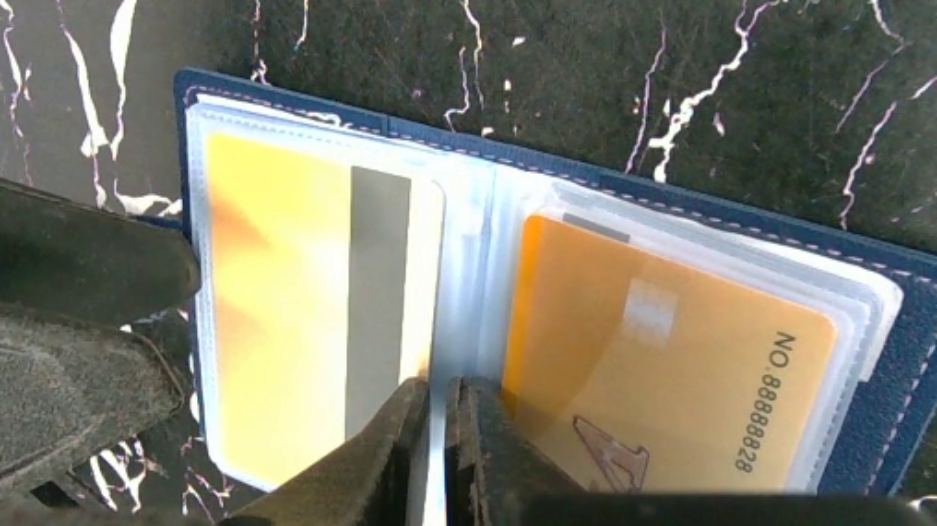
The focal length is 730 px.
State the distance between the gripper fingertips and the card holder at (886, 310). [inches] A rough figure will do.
Looks like 3 in.

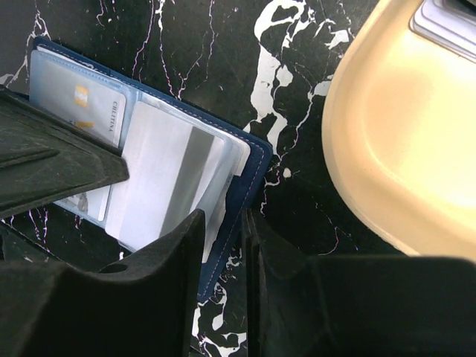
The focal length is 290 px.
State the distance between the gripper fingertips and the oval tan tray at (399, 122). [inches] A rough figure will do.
Looks like 3 in.

